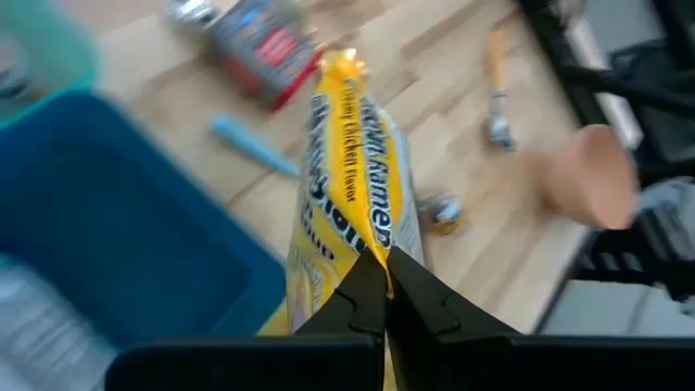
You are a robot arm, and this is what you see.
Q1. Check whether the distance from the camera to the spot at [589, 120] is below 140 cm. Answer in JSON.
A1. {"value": true}

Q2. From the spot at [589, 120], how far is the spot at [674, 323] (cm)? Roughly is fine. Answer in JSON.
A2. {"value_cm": 275}

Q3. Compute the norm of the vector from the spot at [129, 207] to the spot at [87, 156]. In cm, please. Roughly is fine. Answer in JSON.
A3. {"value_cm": 5}

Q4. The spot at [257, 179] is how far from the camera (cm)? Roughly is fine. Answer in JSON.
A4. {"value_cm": 32}

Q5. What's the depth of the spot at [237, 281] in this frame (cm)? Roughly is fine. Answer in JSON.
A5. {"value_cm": 30}

